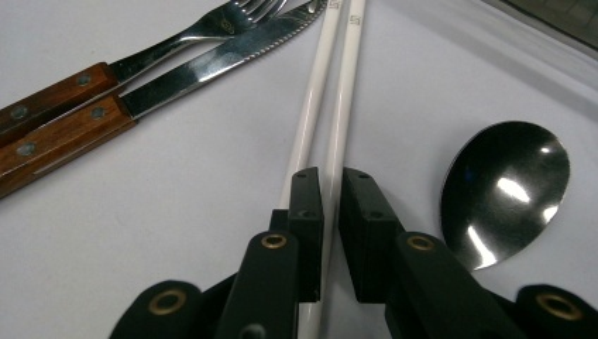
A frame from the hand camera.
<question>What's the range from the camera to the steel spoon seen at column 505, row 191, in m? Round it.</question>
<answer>About 0.10 meters</answer>
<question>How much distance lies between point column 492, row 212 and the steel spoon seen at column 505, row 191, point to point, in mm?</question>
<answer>About 8 millimeters</answer>
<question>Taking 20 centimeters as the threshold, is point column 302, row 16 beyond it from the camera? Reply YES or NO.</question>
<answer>NO</answer>
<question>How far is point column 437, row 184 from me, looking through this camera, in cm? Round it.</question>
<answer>About 11 centimeters</answer>
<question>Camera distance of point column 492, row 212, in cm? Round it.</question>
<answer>About 10 centimeters</answer>
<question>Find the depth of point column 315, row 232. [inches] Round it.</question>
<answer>About 3 inches</answer>
